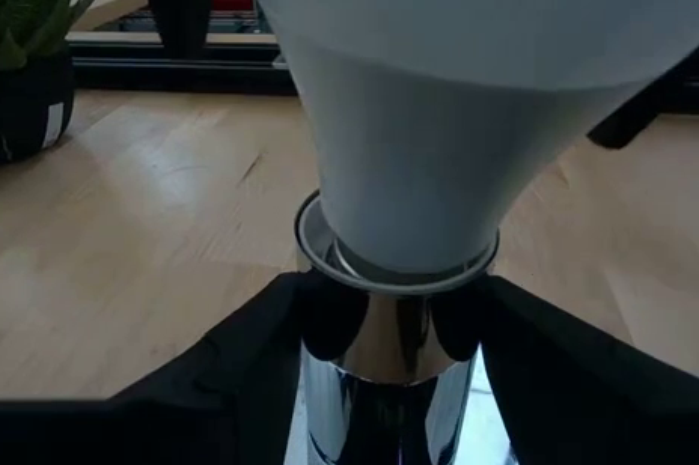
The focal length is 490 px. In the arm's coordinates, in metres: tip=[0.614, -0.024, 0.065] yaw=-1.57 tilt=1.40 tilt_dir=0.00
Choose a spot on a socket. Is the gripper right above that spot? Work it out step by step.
Socket: pixel (383, 373)
Where the gripper would land: (379, 451)
Offset right in the image ≈ -0.003 m
Offset up in the image ≈ -0.024 m, after correcting for the viewing angle (in raw pixels, the point is above the landing spot)
Image right, in the arm's axes = (cos(yaw), sin(yaw)) = (cos(-1.57), sin(-1.57)) = (0.001, -1.000)
Image up, in the arm's axes = (-sin(yaw), cos(yaw)) = (1.000, 0.001)
Move = offset right × image right + offset up × image up = -0.003 × (0.001, -1.000) + (-0.024) × (1.000, 0.001) = (-0.024, 0.003) m
Goal = tip + move = (0.614, -0.024) + (-0.024, 0.003) = (0.590, -0.021) m
Distance to move = √((-0.024)² + 0.003²) = 0.024 m
Lined up (within 0.02 m)? 0.024 ≥ 0.02, so no
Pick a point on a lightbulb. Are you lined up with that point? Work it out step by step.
Lightbulb: pixel (409, 133)
Where the gripper would land: (379, 451)
Offset right in the image ≈ -0.003 m
Offset up in the image ≈ -0.029 m, after correcting for the viewing angle (in raw pixels, the point is above the landing spot)
Image right, in the arm's axes = (cos(yaw), sin(yaw)) = (cos(-1.57), sin(-1.57)) = (0.001, -1.000)
Image up, in the arm's axes = (-sin(yaw), cos(yaw)) = (1.000, 0.001)
Move = offset right × image right + offset up × image up = -0.003 × (0.001, -1.000) + (-0.029) × (1.000, 0.001) = (-0.029, 0.003) m
Goal = tip + move = (0.614, -0.024) + (-0.029, 0.003) = (0.585, -0.021) m
Distance to move = √((-0.029)² + 0.003²) = 0.029 m
Lined up (within 0.02 m)? 0.029 ≥ 0.02, so no
